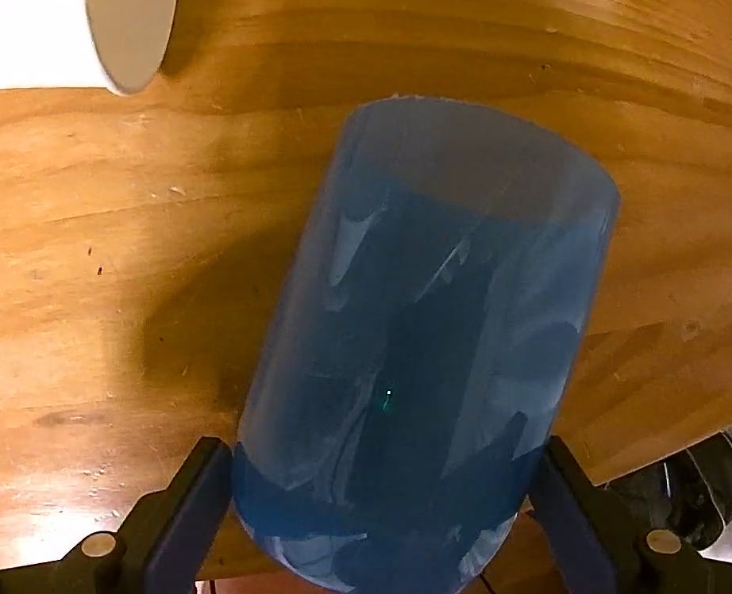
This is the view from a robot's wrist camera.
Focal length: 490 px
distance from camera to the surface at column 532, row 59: 16.3 cm
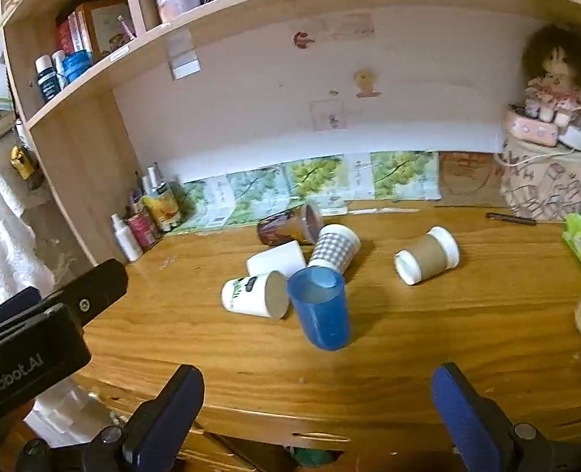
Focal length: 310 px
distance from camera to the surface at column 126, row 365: 45.6 cm
